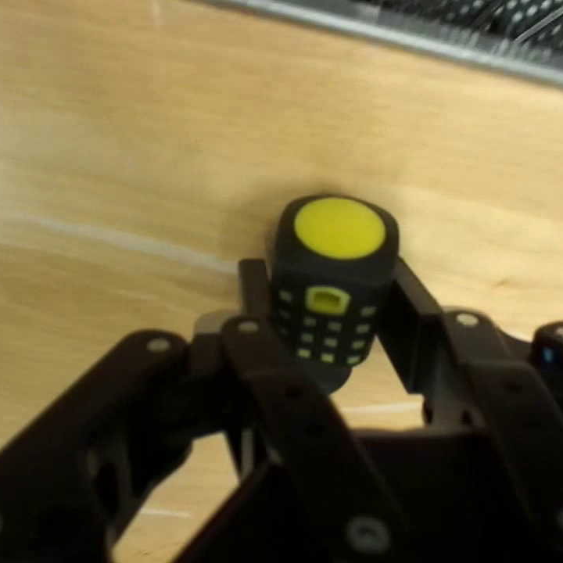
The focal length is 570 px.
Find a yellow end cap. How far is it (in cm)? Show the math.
Location: (339, 227)
Endpoints: (295, 228), (385, 228)
Span in pixels = 385 - 295 = 90 px
Actual span ≈ 2.3 cm
Depth = focal length · actual span / span in pixels = 570 · 2.3 / 90 = 14.6 cm
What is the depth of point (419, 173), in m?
0.157
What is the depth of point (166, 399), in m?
0.110
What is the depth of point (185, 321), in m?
0.184
